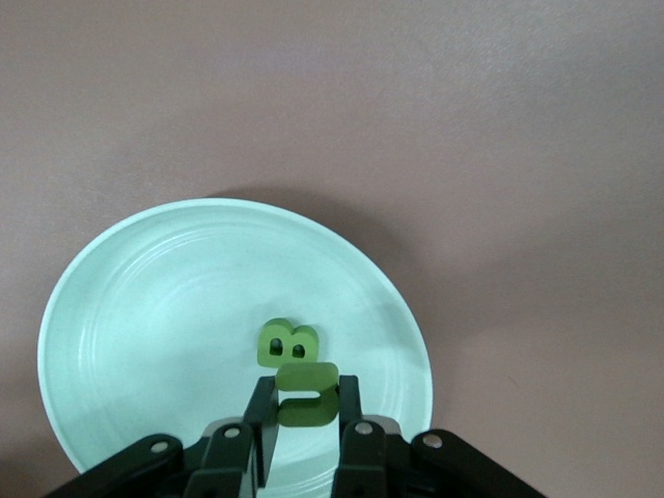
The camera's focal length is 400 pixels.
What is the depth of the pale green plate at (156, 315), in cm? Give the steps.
Physical span ≈ 18.3 cm
Edge pixels: (38, 344), (408, 309)
Span in the image = √((408 − 38)² + (344 − 309)²) = 372 px
Depth = focal length × physical span / span in the image = 400 × 18.3 / 372 = 19.7 cm
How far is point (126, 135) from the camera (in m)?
0.199
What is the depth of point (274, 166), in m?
0.198
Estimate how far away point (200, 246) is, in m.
0.203
